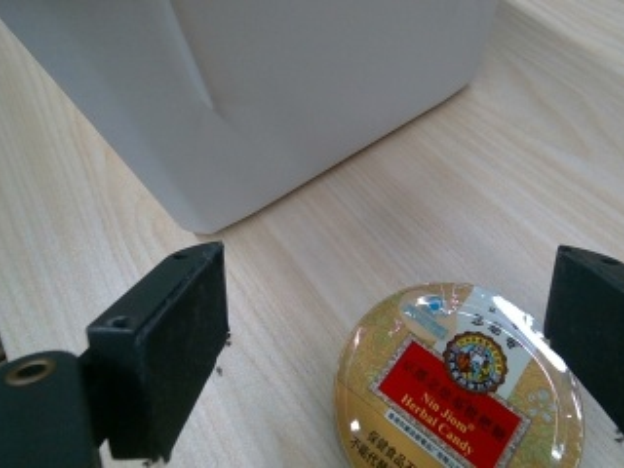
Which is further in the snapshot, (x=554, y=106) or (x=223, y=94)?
(x=554, y=106)

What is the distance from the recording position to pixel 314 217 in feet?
0.59

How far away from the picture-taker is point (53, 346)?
0.543 feet

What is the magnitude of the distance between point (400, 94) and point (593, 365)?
12.7 centimetres

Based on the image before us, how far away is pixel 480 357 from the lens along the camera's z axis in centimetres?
11.9

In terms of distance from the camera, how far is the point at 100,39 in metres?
0.10

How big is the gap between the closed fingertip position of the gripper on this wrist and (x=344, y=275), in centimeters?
5.4

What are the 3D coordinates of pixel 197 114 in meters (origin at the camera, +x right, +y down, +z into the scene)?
(-0.032, -0.034, 0.124)

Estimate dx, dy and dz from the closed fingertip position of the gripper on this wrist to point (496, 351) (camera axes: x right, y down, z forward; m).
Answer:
(0.036, 0.026, 0.008)

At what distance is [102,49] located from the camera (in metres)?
0.10

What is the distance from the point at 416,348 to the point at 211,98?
93 mm

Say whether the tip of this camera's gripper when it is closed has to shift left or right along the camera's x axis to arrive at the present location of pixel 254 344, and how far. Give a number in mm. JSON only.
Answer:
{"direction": "left", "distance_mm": 38}

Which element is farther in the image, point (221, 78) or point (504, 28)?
point (504, 28)

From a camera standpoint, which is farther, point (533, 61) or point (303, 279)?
point (533, 61)

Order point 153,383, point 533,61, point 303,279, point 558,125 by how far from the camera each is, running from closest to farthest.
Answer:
point 153,383
point 303,279
point 558,125
point 533,61

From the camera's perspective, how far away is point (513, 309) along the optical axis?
0.408ft

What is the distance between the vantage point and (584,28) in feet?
0.71

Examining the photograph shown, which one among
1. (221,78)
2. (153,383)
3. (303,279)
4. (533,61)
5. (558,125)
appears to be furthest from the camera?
(533,61)

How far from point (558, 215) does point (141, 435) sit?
165 millimetres

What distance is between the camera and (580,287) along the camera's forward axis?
83mm

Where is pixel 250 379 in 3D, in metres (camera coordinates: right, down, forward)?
(-0.021, 0.051, 0.150)

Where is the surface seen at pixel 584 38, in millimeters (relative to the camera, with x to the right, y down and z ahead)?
(144, -104, 213)

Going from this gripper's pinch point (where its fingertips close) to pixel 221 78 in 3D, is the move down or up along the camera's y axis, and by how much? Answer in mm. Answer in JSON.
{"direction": "up", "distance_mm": 52}

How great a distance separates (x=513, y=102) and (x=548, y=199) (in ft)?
0.19

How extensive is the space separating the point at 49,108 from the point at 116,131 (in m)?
0.15

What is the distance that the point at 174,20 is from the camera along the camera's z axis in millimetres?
100

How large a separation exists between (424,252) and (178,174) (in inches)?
3.72
